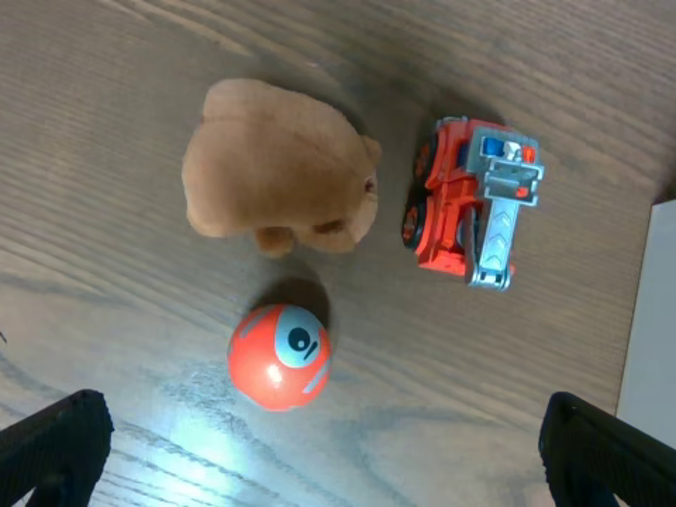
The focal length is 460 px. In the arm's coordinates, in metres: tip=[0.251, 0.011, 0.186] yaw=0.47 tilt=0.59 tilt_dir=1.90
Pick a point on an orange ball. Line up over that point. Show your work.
Orange ball: at (280, 357)
Going straight down, the gripper lands at: (290, 354)
Error right in the picture ≈ -0.005 m
Error up in the picture ≈ -0.001 m
Picture right, in the arm's axes = (cos(yaw), sin(yaw)) = (cos(0.47), sin(0.47)) = (0.892, 0.453)
Picture up, in the arm's axes = (-sin(yaw), cos(yaw)) = (-0.453, 0.892)
Move = error right · picture right + error up · picture up = -0.005 · (0.892, 0.453) + (-0.001) · (-0.453, 0.892) = (-0.004, -0.003) m
New position = tip + move = (0.251, 0.011) + (-0.004, -0.003) = (0.247, 0.008) m
Length of the move = √((-0.004)² + (-0.003)²) = 0.005 m
Lined up to begin with (within 0.02 m)? 0.005 < 0.02, so yes
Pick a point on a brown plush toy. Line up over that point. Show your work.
Brown plush toy: at (273, 178)
Going straight down, the gripper lands at: (290, 354)
Error right in the picture ≈ -0.010 m
Error up in the picture ≈ 0.085 m
Picture right, in the arm's axes = (cos(yaw), sin(yaw)) = (cos(0.47), sin(0.47)) = (0.892, 0.453)
Picture up, in the arm's axes = (-sin(yaw), cos(yaw)) = (-0.453, 0.892)
Move = error right · picture right + error up · picture up = -0.010 · (0.892, 0.453) + 0.085 · (-0.453, 0.892) = (-0.047, 0.071) m
New position = tip + move = (0.251, 0.011) + (-0.047, 0.071) = (0.204, 0.082) m
Length of the move = √((-0.047)² + 0.071²) = 0.085 m
Lined up to begin with (within 0.02 m)? 0.085 ≥ 0.02, so no
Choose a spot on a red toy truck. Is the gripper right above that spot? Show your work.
Red toy truck: at (471, 197)
Going straight down, the gripper lands at: (290, 354)
Error right in the picture ≈ 0.094 m
Error up in the picture ≈ 0.083 m
Picture right, in the arm's axes = (cos(yaw), sin(yaw)) = (cos(0.47), sin(0.47)) = (0.892, 0.453)
Picture up, in the arm's axes = (-sin(yaw), cos(yaw)) = (-0.453, 0.892)
Move = error right · picture right + error up · picture up = 0.094 · (0.892, 0.453) + 0.083 · (-0.453, 0.892) = (0.046, 0.117) m
New position = tip + move = (0.251, 0.011) + (0.046, 0.117) = (0.297, 0.128) m
Length of the move = √(0.046² + 0.117²) = 0.126 m
Lined up (within 0.02 m)? 0.126 ≥ 0.02, so no
